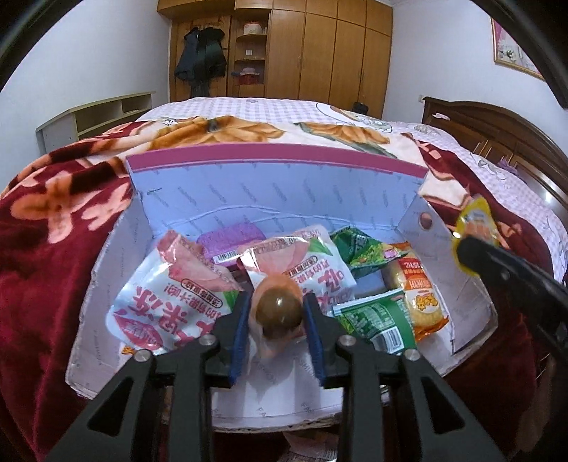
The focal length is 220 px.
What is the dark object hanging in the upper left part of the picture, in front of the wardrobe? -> It is a dark piece of clothing that looks like a jacket.
Pick the farther one: the point at column 302, row 227 or the orange packet near column 422, row 291. -> point at column 302, row 227
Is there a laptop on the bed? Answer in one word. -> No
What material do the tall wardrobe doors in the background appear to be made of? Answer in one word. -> Wood
